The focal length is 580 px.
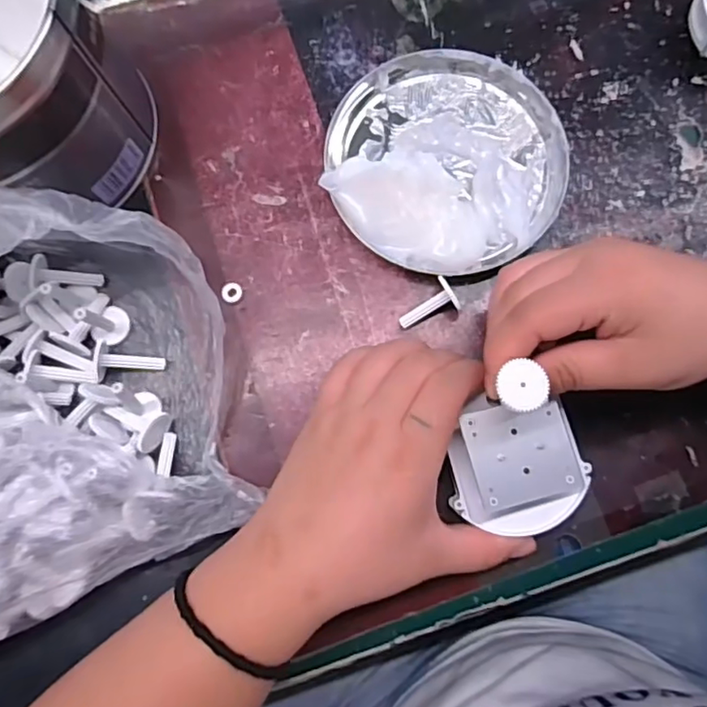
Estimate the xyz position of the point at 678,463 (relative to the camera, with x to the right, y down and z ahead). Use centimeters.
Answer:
(16.3, 5.5, 28.1)

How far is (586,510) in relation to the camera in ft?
0.921

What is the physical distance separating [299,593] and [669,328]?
0.173 metres

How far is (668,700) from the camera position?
269 millimetres

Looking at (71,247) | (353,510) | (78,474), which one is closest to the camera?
(353,510)

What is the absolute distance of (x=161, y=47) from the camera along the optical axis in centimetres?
33.2

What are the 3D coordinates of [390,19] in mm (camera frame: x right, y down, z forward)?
(22, -198, 332)

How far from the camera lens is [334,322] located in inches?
11.94

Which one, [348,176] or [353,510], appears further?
[348,176]

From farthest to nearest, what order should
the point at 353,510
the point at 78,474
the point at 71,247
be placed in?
the point at 71,247
the point at 78,474
the point at 353,510

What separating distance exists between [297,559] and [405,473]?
5.3 cm

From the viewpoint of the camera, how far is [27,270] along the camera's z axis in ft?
0.979

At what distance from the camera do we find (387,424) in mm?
241

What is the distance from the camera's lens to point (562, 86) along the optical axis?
0.318 meters

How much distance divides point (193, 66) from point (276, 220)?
0.348 feet

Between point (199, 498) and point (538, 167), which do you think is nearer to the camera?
point (199, 498)

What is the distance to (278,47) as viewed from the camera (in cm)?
33.2

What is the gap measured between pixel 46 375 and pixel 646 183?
0.329 meters

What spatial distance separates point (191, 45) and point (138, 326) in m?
0.168

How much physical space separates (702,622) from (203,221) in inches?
18.29

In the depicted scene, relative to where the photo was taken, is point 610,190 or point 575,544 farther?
point 610,190

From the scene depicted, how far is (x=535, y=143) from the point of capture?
31.2 centimetres

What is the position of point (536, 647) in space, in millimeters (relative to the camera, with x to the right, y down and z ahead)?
(119, 188, 372)
